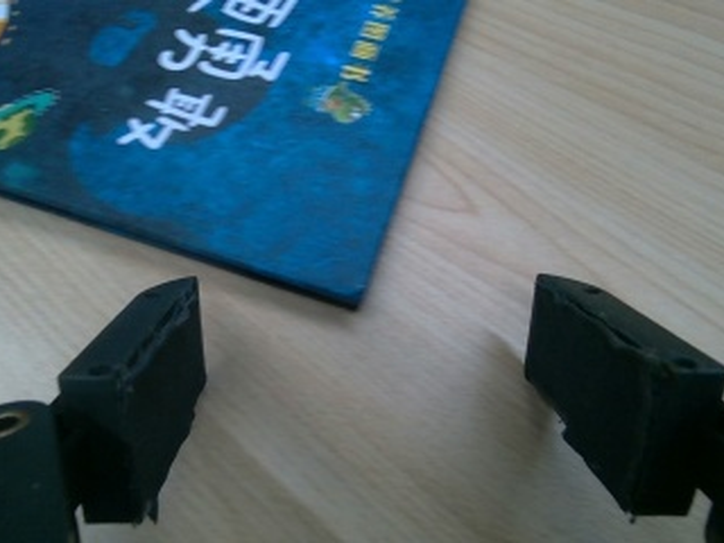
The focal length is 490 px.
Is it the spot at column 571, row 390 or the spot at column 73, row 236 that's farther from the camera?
spot at column 73, row 236
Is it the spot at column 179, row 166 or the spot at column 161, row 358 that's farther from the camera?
spot at column 179, row 166
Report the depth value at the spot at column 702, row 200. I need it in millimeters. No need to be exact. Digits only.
134
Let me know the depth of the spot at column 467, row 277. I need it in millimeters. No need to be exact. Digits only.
118
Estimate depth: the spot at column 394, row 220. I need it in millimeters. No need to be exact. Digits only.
124
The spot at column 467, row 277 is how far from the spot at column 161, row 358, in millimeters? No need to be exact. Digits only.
74
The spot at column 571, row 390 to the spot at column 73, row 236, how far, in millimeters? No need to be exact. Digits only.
113
